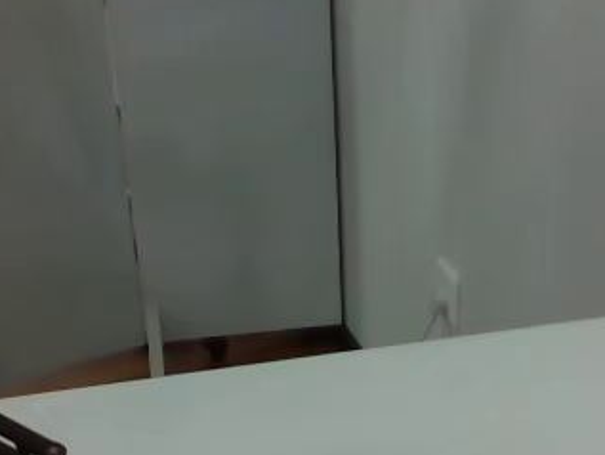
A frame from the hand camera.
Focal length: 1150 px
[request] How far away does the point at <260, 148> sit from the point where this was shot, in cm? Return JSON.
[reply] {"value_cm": 170.5}
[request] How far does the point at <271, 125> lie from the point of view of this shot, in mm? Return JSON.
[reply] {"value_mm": 1696}
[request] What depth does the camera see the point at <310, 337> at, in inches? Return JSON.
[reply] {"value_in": 72.2}
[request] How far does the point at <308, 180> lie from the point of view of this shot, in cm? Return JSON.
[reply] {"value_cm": 173.4}
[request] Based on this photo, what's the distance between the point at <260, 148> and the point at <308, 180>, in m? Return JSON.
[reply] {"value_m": 0.089}
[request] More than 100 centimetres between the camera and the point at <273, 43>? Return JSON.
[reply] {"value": true}
